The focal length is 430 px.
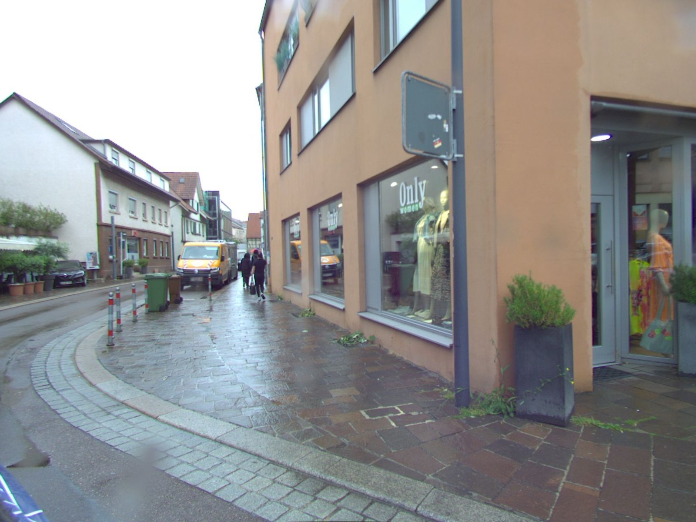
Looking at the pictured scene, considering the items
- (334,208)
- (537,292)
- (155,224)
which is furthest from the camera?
(155,224)

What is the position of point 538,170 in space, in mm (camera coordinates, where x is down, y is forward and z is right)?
(-827, 4118, 1794)

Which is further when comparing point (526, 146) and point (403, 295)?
point (403, 295)

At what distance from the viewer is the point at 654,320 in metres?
6.20

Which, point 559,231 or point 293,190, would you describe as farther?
point 293,190

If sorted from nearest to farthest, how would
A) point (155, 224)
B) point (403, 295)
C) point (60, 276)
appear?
point (403, 295)
point (60, 276)
point (155, 224)

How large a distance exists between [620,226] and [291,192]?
9.30m

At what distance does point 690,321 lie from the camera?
15.3ft

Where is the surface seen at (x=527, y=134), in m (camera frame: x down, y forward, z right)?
(-1.15, 4.10, 1.68)

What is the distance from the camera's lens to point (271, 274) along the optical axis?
17.4m

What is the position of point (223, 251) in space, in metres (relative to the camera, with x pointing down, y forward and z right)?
(-0.48, 22.82, -6.56)

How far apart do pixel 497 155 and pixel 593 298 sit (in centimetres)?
170

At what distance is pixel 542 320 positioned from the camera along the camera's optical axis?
3.71 m

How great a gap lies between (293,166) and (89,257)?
19.6 meters

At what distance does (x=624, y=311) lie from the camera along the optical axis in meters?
5.37

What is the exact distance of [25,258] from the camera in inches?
728

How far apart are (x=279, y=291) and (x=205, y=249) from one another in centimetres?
742

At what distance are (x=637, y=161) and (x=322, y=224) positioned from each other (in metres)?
6.80

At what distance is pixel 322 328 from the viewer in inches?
405

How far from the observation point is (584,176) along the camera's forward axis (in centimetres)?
432

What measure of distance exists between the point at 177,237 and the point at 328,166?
4099 centimetres

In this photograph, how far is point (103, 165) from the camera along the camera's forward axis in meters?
26.6

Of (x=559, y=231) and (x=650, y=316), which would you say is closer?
(x=559, y=231)
